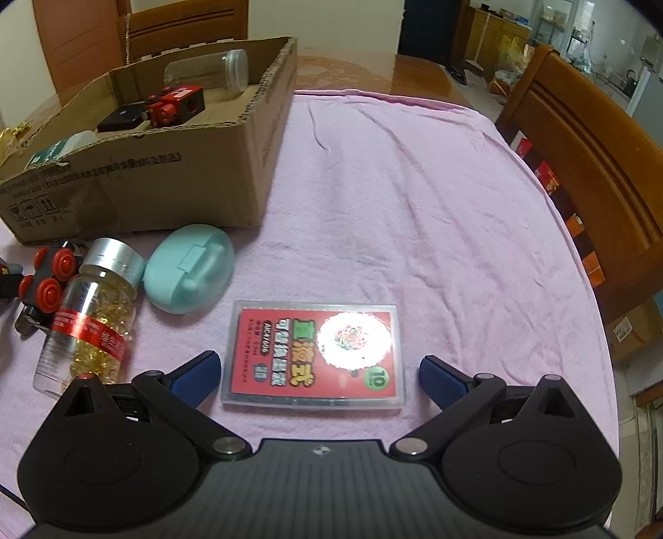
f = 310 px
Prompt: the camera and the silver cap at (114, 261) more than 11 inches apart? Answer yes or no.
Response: No.

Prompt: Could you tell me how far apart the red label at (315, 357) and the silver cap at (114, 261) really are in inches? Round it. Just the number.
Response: 5

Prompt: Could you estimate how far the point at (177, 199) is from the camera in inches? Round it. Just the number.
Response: 6

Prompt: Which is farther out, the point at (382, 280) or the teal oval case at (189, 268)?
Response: point at (382, 280)

